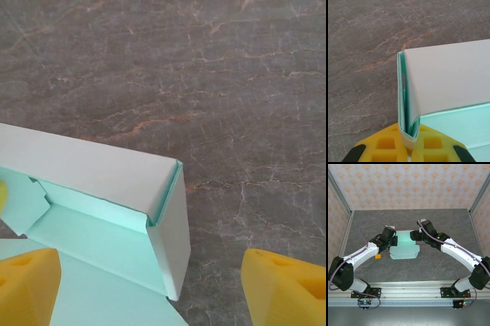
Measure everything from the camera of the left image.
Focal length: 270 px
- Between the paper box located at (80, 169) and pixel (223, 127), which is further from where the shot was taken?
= pixel (223, 127)
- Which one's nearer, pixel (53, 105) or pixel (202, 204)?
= pixel (202, 204)
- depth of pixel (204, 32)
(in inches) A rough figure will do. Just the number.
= 16
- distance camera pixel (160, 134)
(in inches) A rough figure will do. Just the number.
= 14
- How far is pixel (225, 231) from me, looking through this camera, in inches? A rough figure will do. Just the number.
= 12
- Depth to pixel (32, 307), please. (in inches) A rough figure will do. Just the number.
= 3
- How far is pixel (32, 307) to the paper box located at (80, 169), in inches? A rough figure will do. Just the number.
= 3
